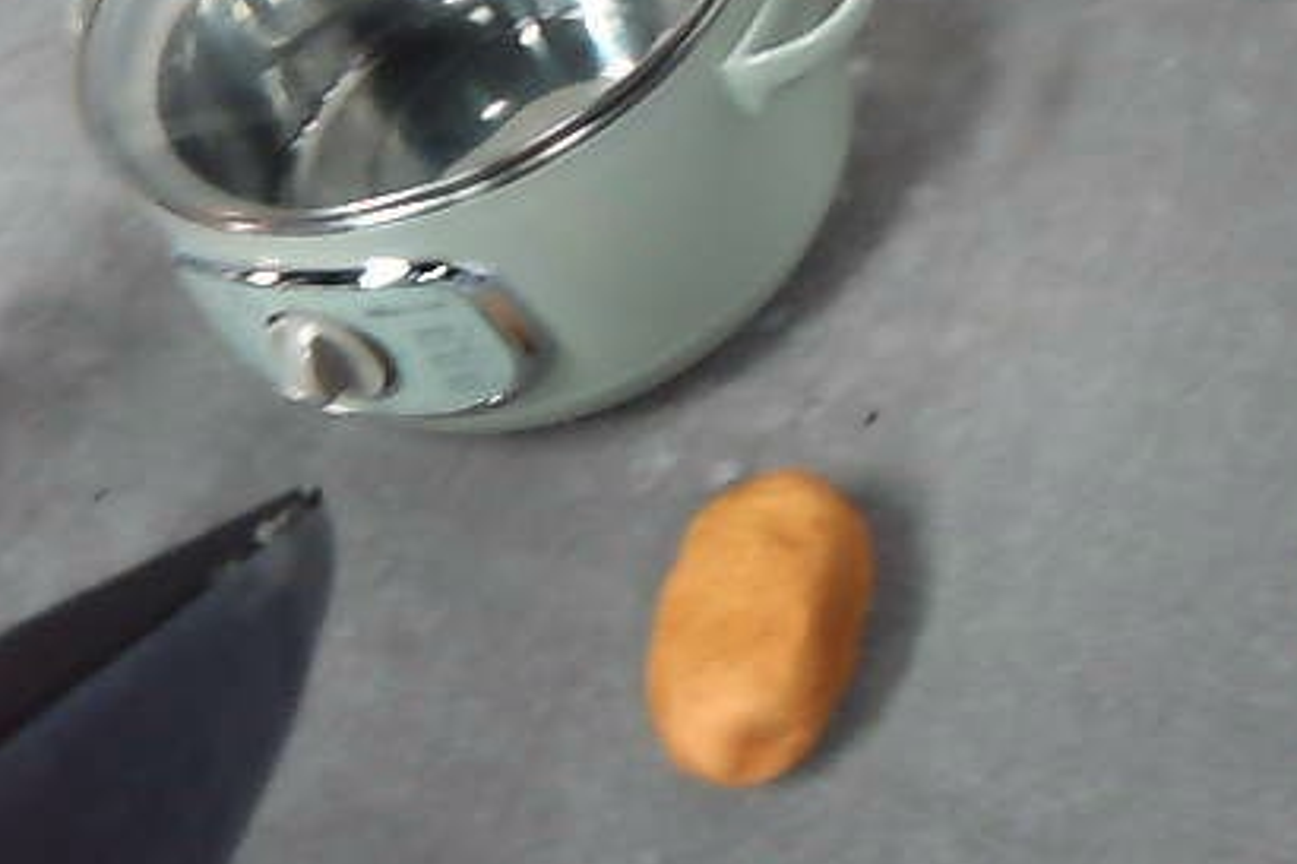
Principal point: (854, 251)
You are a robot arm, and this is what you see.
Could you estimate the x, y, z coordinates of the knob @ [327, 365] relative to the camera? I'd like them in millimetres, and the axes are x right, y up, z backward. -163, -35, -443
so where's the potato relative to the camera? x, y, z please, in millimetres, axes x right, y up, z backward. -26, -101, -398
